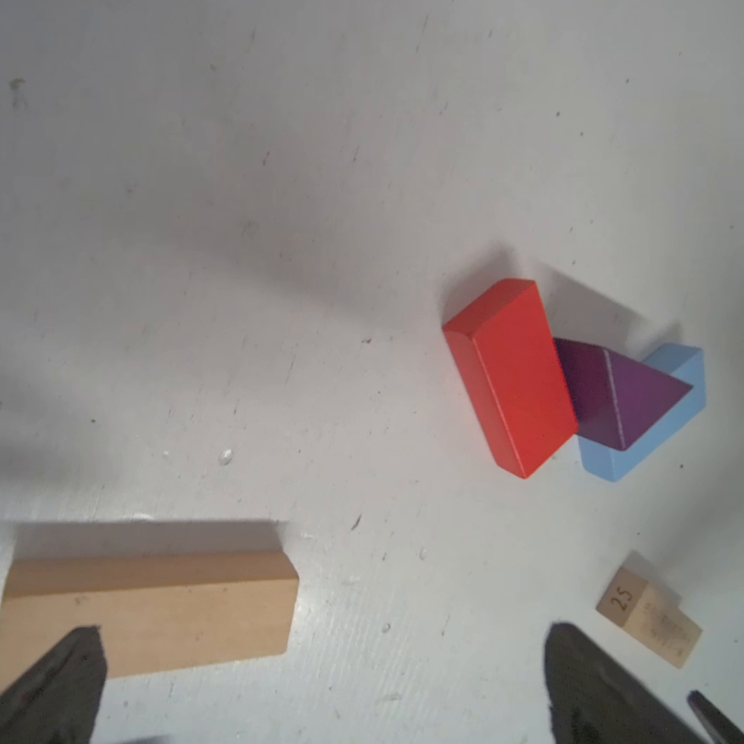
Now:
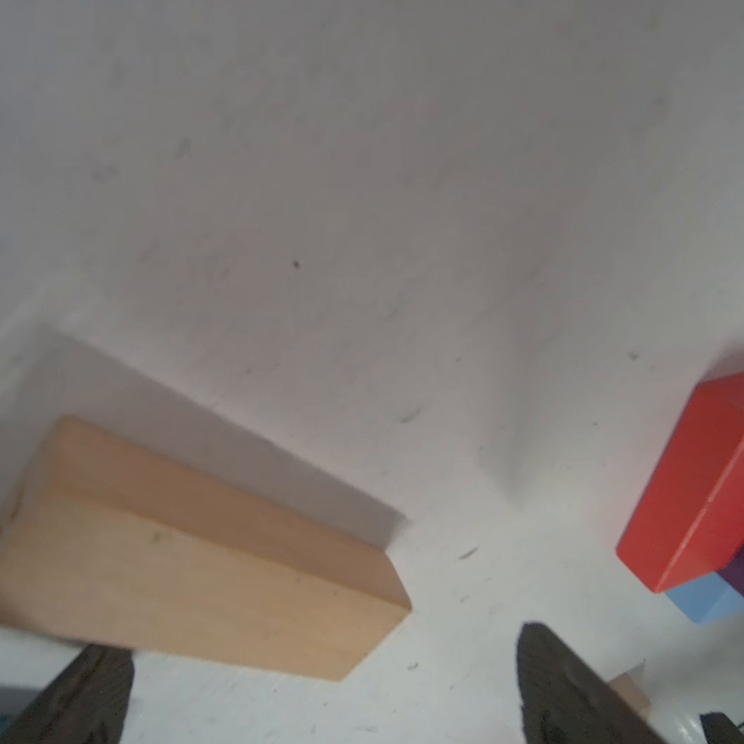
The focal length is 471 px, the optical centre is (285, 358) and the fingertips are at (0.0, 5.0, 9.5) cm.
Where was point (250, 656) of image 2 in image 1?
[198, 657]
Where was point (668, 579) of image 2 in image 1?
[526, 463]
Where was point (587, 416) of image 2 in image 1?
[367, 391]
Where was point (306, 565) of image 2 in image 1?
[195, 580]
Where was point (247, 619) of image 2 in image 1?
[174, 631]
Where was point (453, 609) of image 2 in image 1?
[382, 568]
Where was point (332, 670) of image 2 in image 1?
[271, 646]
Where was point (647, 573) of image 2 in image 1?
[515, 467]
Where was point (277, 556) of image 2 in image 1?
[168, 583]
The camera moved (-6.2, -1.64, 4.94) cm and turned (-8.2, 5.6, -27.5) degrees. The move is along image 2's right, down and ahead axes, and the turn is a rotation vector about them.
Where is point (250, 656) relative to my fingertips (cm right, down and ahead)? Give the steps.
In image 1: (198, 657)
Lens distortion: small
With the camera's turn undone = (198, 657) rotated by (8.2, -5.6, 27.5) degrees = (49, 501)
Shift in x = 49 - 250 = -201 px
Pixels from centre = 49 - 285 = -236 px
Depth = (focal length × move right - pixels from centre × move ahead) / shift = (471 × (-6.2) - (-236) × 4.94) / (-201) = (-2920.2 - (-1165.84)) / (-201) = -1754.36 / (-201) = 8.7 cm
Right of the camera ≈ -0.7 cm
Down from the camera ≈ 5.2 cm
From the fingertips = (right, down, depth) - fingertips = (-0.7, 5.2, 8.7) - (0.0, 5.0, 9.5) = (-0.7, 0.2, -0.8) cm
Would closing now pinch that exact spot? yes
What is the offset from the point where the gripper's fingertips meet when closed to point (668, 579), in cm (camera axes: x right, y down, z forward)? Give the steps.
In image 1: (526, 463)
Lens distortion: small
With the camera's turn undone = (526, 463) rotated by (8.2, -5.6, 27.5) degrees = (411, 475)
Shift in x = 411 - 668 = -257 px
Pixels from centre = 411 - 285 = 126 px
Depth = (focal length × move right - pixels from centre × move ahead) / shift = (471 × (-6.2) - 126 × 4.94) / (-257) = (-2920.2 - 622.44) / (-257) = -3542.64 / (-257) = 13.8 cm
Right of the camera ≈ 11.2 cm
Down from the camera ≈ 6.0 cm
From the fingertips = (right, down, depth) - fingertips = (11.2, 6.0, 13.8) - (0.0, 5.0, 9.5) = (11.2, 1.0, 4.3) cm
Would closing now pinch that exact spot? no
